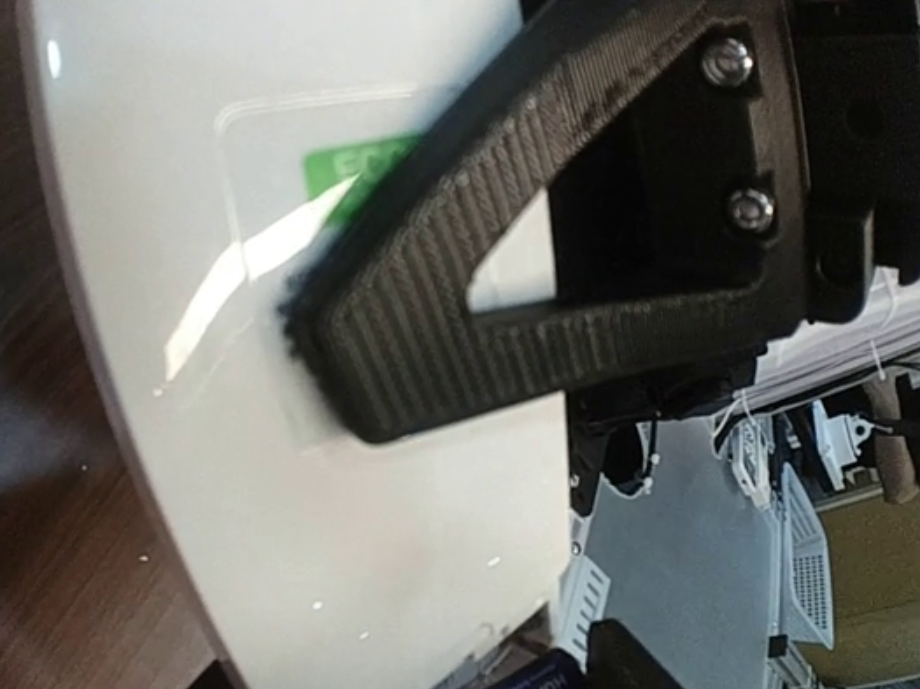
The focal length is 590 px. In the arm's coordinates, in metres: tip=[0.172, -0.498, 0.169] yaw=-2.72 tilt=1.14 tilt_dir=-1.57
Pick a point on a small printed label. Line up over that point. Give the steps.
Small printed label: at (363, 163)
Spot straight below the gripper: (436, 649)
Offset right in the image ≈ -0.054 m
Offset up in the image ≈ 0.035 m
Image right, in the arm's axes = (cos(yaw), sin(yaw)) = (cos(-2.72), sin(-2.72)) = (-0.912, -0.409)
Image up, in the arm's axes = (-sin(yaw), cos(yaw)) = (0.409, -0.912)
Move = offset right × image right + offset up × image up = -0.054 × (-0.912, -0.409) + 0.035 × (0.409, -0.912) = (0.064, -0.010) m
New position = tip + move = (0.172, -0.498) + (0.064, -0.010) = (0.236, -0.508) m
Distance to move = √(0.064² + (-0.010)²) = 0.065 m
Already lined up (within 0.02 m)? 0.065 ≥ 0.02, so no
